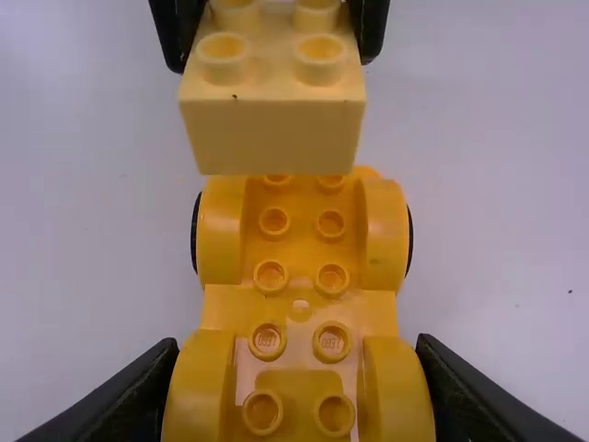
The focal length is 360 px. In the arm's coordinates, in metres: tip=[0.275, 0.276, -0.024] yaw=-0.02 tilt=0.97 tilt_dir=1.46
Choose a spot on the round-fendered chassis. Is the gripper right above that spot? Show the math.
Round-fendered chassis: pixel (219, 311)
Going straight down, the gripper lands at: (298, 357)
Offset right in the picture ≈ -0.021 m
Offset up in the picture ≈ 0.010 m
Picture right, in the arm's axes = (cos(yaw), sin(yaw)) = (cos(-0.02), sin(-0.02)) = (1.000, -0.020)
Picture up, in the arm's axes = (-sin(yaw), cos(yaw)) = (0.020, 1.000)
Move = offset right × picture right + offset up × picture up = -0.021 × (1.000, -0.020) + 0.010 × (0.020, 1.000) = (-0.021, 0.010) m
New position = tip + move = (0.275, 0.276) + (-0.021, 0.010) = (0.254, 0.286) m
Length of the move = √((-0.021)² + 0.010²) = 0.023 m
Lined up (within 0.02 m)? 0.023 ≥ 0.02, so no
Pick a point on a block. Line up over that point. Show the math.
Block: pixel (271, 133)
Going straight down, the gripper lands at: (298, 357)
Offset right in the picture ≈ -0.011 m
Offset up in the picture ≈ 0.032 m
Picture right, in the arm's axes = (cos(yaw), sin(yaw)) = (cos(-0.02), sin(-0.02)) = (1.000, -0.020)
Picture up, in the arm's axes = (-sin(yaw), cos(yaw)) = (0.020, 1.000)
Move = offset right × picture right + offset up × picture up = -0.011 × (1.000, -0.020) + 0.032 × (0.020, 1.000) = (-0.010, 0.032) m
New position = tip + move = (0.275, 0.276) + (-0.010, 0.032) = (0.265, 0.308) m
Length of the move = √((-0.010)² + 0.032²) = 0.034 m
Lined up before the move (within 0.02 m)? 0.034 ≥ 0.02, so no
